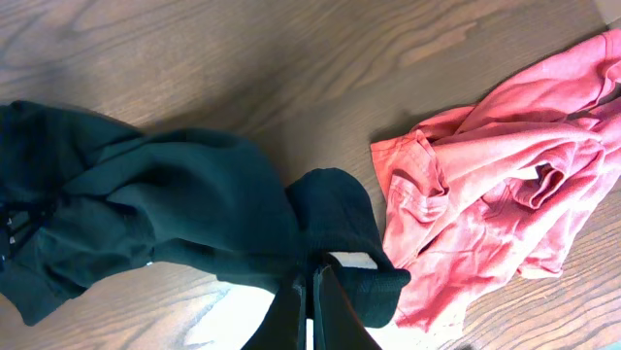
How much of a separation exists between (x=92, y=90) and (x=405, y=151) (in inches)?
17.31

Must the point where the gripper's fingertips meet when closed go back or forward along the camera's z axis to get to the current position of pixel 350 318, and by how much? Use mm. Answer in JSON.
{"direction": "back", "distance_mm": 32}

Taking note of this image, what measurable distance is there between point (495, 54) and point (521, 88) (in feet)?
0.20

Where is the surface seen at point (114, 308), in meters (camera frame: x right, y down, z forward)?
(-0.269, 0.188, 0.436)

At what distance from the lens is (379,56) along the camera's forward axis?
0.43 m

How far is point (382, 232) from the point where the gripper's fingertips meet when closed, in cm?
35.1

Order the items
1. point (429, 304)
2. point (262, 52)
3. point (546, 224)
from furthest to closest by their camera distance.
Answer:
1. point (262, 52)
2. point (429, 304)
3. point (546, 224)

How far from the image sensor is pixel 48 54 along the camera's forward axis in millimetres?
449

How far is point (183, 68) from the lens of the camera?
442mm

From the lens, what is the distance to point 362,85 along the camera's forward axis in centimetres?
43.2

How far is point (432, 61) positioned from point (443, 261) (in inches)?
10.55

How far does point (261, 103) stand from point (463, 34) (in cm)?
29.3

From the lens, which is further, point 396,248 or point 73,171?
point 73,171

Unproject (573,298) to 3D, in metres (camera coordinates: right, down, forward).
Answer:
(0.354, 0.166, 0.415)

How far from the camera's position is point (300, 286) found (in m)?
0.08

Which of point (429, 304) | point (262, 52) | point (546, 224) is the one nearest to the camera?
point (546, 224)

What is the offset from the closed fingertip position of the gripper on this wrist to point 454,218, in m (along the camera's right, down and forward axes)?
(0.182, 0.020, 0.293)

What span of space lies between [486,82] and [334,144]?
224mm

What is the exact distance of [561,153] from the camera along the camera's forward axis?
0.35m

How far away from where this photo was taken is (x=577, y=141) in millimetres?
357

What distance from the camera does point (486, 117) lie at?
0.40 metres

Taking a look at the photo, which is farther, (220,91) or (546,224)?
(220,91)

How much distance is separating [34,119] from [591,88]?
2.440 feet

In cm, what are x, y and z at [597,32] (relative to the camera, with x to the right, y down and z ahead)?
(39.2, -19.1, 42.4)

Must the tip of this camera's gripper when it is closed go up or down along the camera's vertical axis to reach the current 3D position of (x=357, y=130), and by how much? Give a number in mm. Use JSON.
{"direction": "up", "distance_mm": 93}

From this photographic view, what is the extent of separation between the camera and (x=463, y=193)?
1.237ft

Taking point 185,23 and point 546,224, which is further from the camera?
point 185,23
